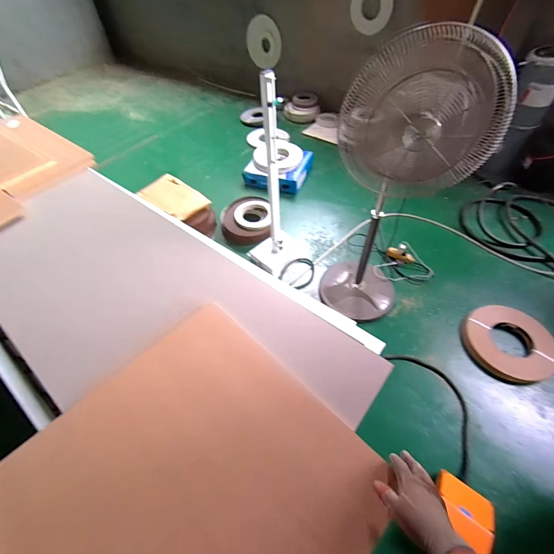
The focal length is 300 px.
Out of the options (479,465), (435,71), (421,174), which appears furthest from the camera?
(479,465)

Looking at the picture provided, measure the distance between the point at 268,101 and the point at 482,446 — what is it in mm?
1730

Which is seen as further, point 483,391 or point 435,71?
point 483,391

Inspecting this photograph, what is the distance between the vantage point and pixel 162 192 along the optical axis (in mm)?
2004

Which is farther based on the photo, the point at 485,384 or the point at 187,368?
the point at 485,384

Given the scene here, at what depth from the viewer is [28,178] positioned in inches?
52.39

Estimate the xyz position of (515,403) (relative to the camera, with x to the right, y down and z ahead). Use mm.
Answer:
(1107, 588, 1388)

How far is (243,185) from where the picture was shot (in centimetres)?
245.6

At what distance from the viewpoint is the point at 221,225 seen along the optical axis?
2088mm

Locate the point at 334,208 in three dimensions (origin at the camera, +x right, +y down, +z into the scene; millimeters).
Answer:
(450, -538, 2339)

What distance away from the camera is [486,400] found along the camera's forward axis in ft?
4.621

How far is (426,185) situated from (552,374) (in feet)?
3.859

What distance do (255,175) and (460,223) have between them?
5.033 ft

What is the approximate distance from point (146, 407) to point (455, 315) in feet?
5.339

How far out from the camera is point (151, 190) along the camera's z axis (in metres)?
2.024

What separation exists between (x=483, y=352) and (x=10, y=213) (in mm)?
2243

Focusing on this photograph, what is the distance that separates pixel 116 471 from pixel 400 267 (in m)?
1.738

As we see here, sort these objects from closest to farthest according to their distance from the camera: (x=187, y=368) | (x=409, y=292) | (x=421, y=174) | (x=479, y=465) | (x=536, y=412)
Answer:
(x=187, y=368)
(x=421, y=174)
(x=479, y=465)
(x=536, y=412)
(x=409, y=292)

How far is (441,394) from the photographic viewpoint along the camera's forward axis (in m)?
1.398

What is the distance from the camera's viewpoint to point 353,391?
0.815m

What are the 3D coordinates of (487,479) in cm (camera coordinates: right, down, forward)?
(86.0, 82.5, 121.7)

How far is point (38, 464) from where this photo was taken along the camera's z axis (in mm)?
618

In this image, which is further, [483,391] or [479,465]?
[483,391]
